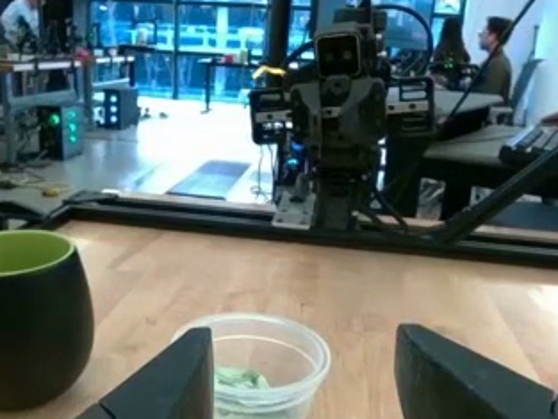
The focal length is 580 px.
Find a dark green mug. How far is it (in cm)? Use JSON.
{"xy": [15, 327], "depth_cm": 35.6}
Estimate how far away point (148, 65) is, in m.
5.346
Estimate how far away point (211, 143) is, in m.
5.589
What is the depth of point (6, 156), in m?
5.054
